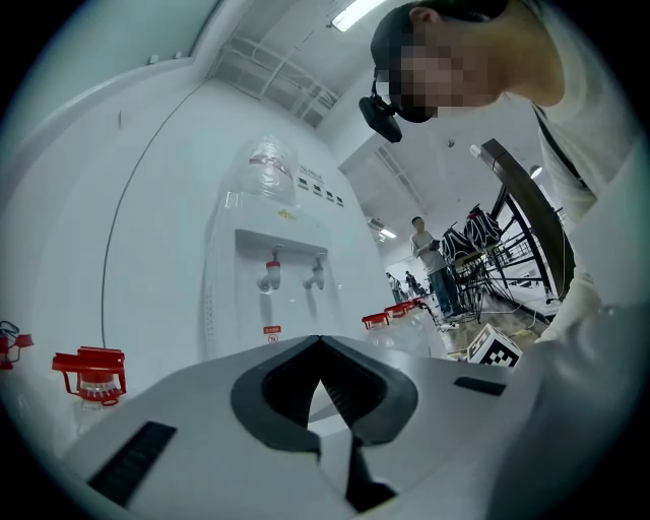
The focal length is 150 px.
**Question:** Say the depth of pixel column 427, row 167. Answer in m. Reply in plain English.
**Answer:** In camera coordinates, pixel column 427, row 167 has a depth of 3.539 m.

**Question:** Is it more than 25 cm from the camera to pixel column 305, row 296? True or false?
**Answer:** True.

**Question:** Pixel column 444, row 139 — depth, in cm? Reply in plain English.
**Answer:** The distance from the camera to pixel column 444, row 139 is 265.4 cm.

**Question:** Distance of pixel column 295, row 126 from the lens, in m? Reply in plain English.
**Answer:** From the viewpoint of this photo, pixel column 295, row 126 is 1.620 m away.

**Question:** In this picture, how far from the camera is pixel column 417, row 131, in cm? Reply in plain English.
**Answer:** Seen from the camera, pixel column 417, row 131 lies at a depth of 256.4 cm.

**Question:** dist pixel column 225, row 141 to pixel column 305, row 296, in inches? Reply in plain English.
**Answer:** The direct distance between pixel column 225, row 141 and pixel column 305, row 296 works out to 41.6 in.

